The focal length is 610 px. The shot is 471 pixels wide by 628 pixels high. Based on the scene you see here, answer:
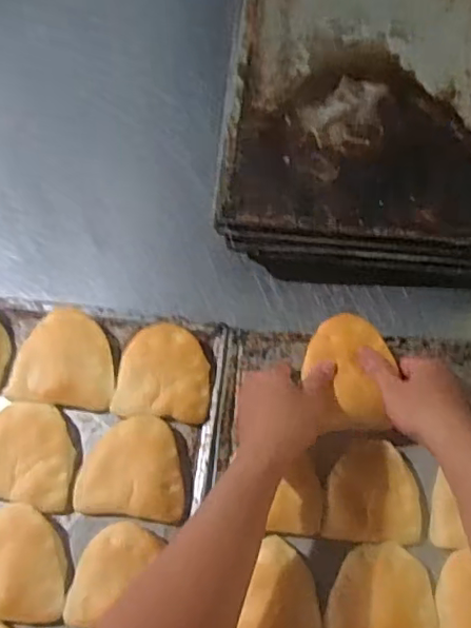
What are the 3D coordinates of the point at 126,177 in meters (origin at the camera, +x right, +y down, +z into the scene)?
(-0.114, -0.144, 0.742)

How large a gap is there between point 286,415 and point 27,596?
0.296 metres

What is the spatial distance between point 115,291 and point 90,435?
167 mm

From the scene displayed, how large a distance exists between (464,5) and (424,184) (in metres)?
0.263

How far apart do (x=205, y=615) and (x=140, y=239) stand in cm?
44.2

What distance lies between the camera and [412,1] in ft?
2.553

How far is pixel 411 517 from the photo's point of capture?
551mm

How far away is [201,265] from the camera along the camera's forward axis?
2.314 feet

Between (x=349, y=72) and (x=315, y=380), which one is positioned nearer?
(x=315, y=380)

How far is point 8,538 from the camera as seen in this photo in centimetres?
56.9

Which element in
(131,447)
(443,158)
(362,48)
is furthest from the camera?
(362,48)

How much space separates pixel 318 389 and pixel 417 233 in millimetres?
207

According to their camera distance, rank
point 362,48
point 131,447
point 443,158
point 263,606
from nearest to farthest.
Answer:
1. point 263,606
2. point 131,447
3. point 443,158
4. point 362,48

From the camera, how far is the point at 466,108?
70.1 cm

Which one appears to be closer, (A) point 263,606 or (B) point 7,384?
(A) point 263,606

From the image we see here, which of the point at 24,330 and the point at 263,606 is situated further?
the point at 24,330

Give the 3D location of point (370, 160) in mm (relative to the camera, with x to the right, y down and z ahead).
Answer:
(149, -160, 675)

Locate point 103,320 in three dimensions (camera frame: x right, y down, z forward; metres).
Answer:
(-0.135, 0.014, 0.681)

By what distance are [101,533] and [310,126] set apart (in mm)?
478

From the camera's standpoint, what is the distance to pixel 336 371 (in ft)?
1.912

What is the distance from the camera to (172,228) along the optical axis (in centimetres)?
71.6

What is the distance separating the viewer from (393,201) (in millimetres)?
647

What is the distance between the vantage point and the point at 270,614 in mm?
525
